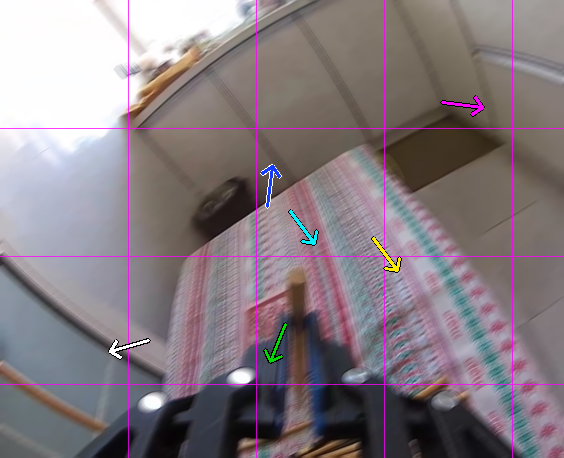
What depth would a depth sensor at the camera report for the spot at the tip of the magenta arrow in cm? 76.3 cm
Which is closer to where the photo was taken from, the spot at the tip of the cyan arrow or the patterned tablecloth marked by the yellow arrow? the patterned tablecloth marked by the yellow arrow
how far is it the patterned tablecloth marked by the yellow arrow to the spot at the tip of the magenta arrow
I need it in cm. 82.2 cm
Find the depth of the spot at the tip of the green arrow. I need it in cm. 8.4 cm
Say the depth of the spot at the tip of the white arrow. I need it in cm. 46.2 cm
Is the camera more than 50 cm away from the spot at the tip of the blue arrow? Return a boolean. true
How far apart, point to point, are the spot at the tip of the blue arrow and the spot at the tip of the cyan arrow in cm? 76.5 cm
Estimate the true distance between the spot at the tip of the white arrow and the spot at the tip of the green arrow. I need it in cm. 54.8 cm
